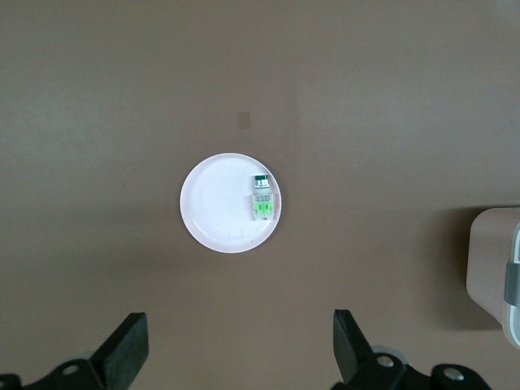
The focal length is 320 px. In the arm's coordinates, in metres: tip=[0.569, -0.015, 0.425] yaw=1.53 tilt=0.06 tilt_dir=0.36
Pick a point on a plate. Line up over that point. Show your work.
Plate: pixel (217, 187)
Spot straight below the gripper: (251, 201)
Gap right in the image: about -0.063 m
Gap up in the image: about 0.023 m
Image right, in the arm's axes = (cos(yaw), sin(yaw)) = (cos(1.53), sin(1.53)) = (0.041, 0.999)
Image up, in the arm's axes = (-sin(yaw), cos(yaw)) = (-0.999, 0.041)
Move = gap right * image right + gap up * image up = -0.063 * (0.041, 0.999) + 0.023 * (-0.999, 0.041) = (-0.026, -0.062) m
New position = tip + move = (0.569, -0.015) + (-0.026, -0.062) = (0.543, -0.077) m
Distance to move = sqrt((-0.026)^2 + (-0.062)^2) = 0.067 m
Lined up before moving (within 0.02 m)? 0.067 >= 0.02, so no
